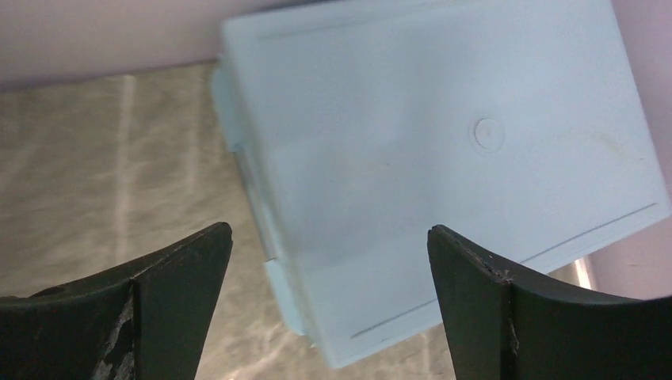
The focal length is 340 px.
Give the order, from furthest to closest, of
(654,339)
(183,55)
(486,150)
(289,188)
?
(183,55), (486,150), (289,188), (654,339)

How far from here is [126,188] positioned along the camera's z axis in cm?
23.2

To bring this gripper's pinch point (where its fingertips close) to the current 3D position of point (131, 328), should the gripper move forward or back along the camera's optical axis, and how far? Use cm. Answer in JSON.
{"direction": "back", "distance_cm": 6.9}

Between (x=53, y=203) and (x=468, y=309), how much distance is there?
256 millimetres

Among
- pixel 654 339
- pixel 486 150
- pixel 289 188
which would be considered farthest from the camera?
pixel 486 150

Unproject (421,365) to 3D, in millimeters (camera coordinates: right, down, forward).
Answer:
(64, 144, 278)

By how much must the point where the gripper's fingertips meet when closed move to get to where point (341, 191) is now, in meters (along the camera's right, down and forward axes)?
(0.006, -0.017, 0.031)

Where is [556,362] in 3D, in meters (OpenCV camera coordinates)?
(0.039, 0.032, 0.062)

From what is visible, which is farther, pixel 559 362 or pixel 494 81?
pixel 494 81

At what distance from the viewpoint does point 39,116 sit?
221 millimetres

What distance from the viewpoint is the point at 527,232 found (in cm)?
21.1

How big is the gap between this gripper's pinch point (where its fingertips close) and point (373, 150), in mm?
59

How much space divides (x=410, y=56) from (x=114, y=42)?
0.602 ft

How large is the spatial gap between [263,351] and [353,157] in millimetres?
162

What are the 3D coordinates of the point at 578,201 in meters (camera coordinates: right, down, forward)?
(0.156, 0.009, 0.225)

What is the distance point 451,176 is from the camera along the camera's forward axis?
0.199 m

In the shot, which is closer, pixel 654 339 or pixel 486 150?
pixel 654 339

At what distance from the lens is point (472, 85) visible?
0.695 ft

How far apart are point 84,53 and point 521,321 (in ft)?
0.890

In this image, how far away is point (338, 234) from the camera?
0.587ft

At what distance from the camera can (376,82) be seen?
19.2cm

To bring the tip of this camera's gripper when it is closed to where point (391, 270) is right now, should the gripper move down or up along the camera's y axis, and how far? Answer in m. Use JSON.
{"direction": "down", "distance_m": 0.025}

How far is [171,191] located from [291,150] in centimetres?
11.4

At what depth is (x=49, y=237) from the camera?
219 mm

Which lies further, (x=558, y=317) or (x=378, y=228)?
(x=378, y=228)

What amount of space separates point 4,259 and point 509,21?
0.357 metres

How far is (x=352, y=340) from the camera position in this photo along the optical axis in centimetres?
17.9
